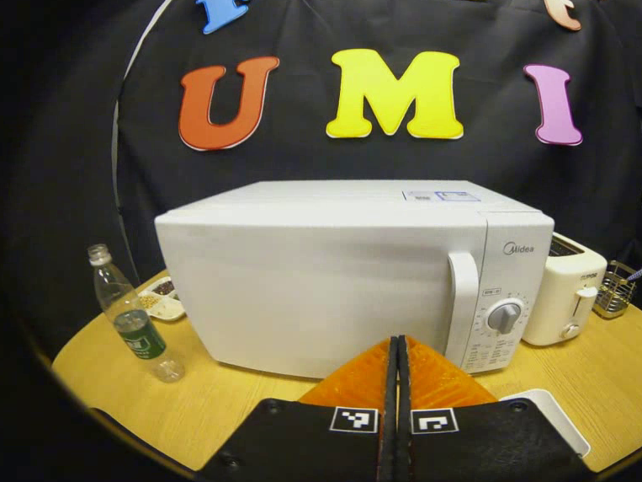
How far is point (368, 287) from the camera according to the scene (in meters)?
0.220

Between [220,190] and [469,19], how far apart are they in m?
0.953

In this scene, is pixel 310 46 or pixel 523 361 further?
pixel 310 46

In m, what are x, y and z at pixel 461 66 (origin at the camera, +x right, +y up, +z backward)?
(0.349, 0.556, -0.524)

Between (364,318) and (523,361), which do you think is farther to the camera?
(523,361)

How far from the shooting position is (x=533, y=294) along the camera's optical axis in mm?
214

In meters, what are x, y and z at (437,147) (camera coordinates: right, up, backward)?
(0.293, 0.281, -0.614)

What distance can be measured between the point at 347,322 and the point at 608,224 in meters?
1.010

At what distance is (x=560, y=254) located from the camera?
0.295 m

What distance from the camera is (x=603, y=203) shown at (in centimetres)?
51.6

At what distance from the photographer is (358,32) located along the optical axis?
54.3cm

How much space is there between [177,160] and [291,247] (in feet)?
2.308

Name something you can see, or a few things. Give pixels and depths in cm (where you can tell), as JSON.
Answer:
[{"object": "wire holder", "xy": [616, 296]}, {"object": "white microwave", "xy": [339, 275], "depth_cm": 21.9}, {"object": "dial", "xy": [506, 317], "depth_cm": 22.0}, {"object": "white toaster", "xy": [567, 296], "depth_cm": 24.2}, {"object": "white rectangular tray", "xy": [554, 412]}, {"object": "plastic bottle", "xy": [133, 317]}]

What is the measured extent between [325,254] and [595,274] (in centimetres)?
36.7

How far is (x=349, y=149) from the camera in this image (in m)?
0.654

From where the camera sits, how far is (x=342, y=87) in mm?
605

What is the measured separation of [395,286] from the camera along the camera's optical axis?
21.6 centimetres

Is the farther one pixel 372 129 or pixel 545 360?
pixel 372 129
